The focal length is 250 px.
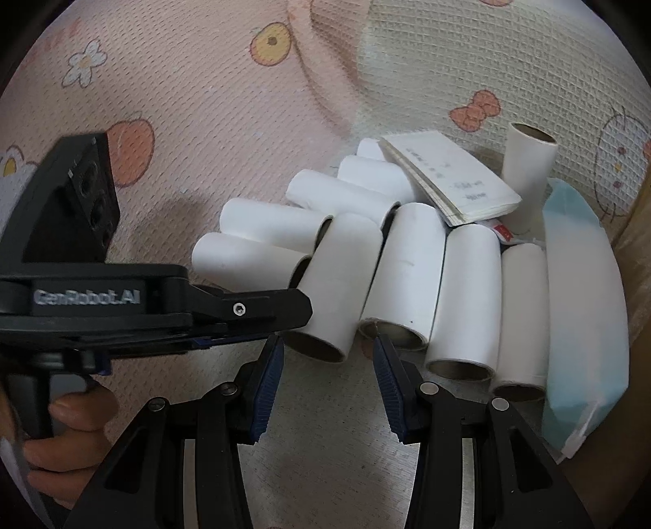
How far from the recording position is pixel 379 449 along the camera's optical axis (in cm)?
11.9

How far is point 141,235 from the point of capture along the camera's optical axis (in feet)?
0.594

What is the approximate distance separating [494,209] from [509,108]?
0.122 m

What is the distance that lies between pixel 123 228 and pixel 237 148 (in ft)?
0.456

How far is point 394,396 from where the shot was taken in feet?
0.257

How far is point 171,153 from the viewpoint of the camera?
184mm

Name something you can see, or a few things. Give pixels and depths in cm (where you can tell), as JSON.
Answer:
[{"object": "patterned mat", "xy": [212, 122], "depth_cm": 20.1}, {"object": "pale blue packet", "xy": [582, 309]}]

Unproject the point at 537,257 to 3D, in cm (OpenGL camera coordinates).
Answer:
(13.6, 1.1, -11.9)

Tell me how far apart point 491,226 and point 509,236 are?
2.0cm

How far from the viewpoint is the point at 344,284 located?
0.487 feet

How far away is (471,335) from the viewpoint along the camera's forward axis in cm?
11.0

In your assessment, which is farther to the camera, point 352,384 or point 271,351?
point 352,384

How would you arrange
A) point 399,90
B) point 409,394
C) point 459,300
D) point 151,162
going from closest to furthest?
point 409,394
point 459,300
point 151,162
point 399,90

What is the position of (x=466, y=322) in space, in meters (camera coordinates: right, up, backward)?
(0.073, -0.025, -0.116)

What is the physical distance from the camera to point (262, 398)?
0.073m

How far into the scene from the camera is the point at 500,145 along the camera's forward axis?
0.602ft

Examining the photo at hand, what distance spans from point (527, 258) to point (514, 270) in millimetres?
15

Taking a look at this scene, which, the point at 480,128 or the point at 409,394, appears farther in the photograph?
the point at 480,128
